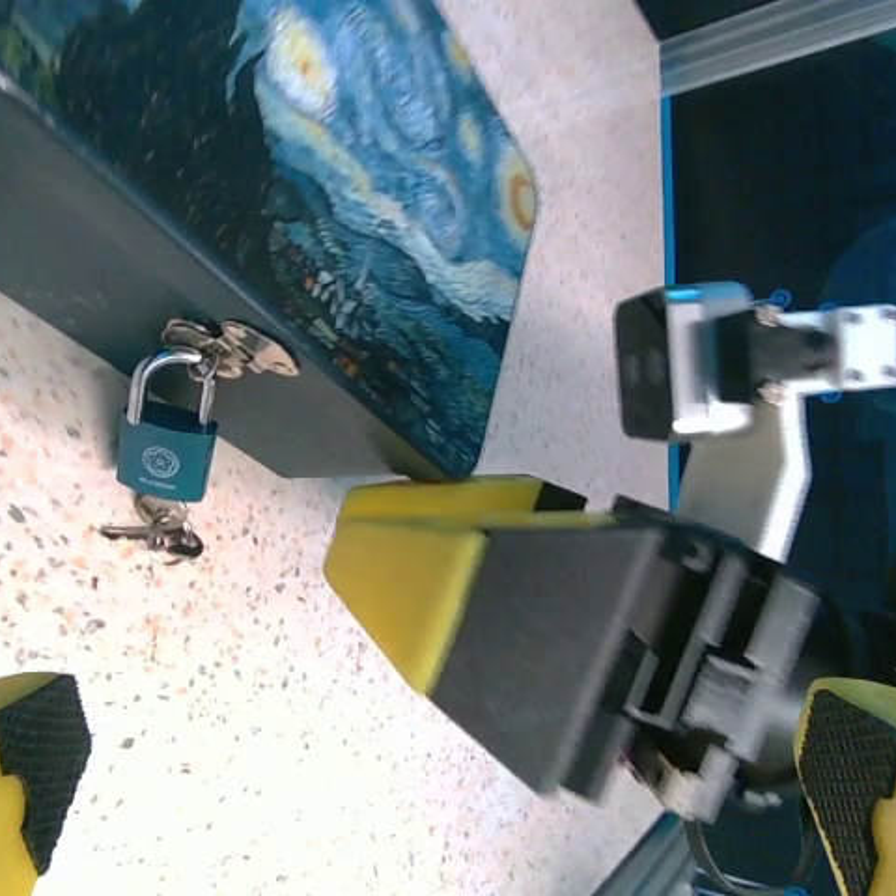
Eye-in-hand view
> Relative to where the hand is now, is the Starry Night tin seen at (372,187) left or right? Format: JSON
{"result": "left"}
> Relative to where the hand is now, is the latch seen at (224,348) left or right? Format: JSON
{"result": "left"}
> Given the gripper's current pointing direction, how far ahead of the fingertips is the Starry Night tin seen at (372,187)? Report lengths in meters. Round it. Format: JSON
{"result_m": 0.13}
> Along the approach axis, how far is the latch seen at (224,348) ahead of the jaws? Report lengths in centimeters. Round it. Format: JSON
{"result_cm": 10}
